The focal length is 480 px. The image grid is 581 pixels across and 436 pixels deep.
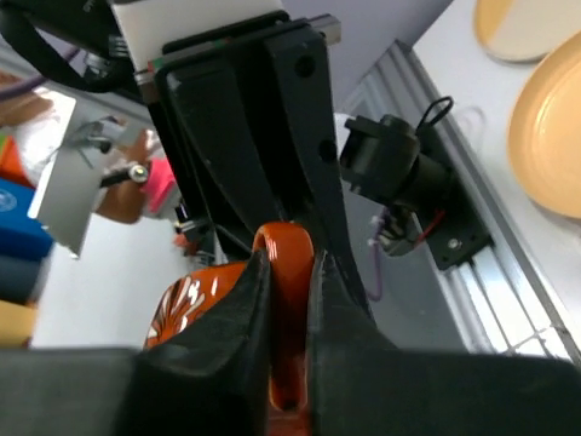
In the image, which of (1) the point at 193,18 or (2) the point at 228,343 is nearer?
(2) the point at 228,343

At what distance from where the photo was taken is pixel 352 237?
68.4cm

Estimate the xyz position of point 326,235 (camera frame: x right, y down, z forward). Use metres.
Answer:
(0.014, 0.007, 0.180)

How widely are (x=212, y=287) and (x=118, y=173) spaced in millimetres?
1257

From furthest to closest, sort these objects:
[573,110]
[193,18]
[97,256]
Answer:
[97,256]
[573,110]
[193,18]

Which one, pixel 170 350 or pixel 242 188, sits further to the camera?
pixel 242 188

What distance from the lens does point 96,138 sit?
0.926 meters

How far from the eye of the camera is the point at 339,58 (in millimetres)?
739

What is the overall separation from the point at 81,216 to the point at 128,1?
2.801 feet

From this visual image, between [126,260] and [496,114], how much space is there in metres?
2.318

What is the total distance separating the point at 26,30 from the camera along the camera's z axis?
19.8cm

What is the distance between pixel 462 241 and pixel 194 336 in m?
0.468

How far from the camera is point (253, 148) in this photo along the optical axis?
0.170 meters

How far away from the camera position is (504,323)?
1.463 feet

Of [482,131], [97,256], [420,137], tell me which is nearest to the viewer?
[482,131]

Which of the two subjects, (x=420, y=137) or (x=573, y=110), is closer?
(x=573, y=110)

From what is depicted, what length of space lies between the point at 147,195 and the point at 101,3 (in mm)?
1338

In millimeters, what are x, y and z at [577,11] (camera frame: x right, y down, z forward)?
(299, -215, 469)

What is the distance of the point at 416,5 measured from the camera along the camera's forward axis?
68.3 cm

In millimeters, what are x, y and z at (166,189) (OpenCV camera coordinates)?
(-355, -83, 1379)

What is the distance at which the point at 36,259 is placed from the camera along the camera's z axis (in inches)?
96.81

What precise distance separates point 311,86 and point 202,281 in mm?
78

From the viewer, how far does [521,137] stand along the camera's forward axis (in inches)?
18.46
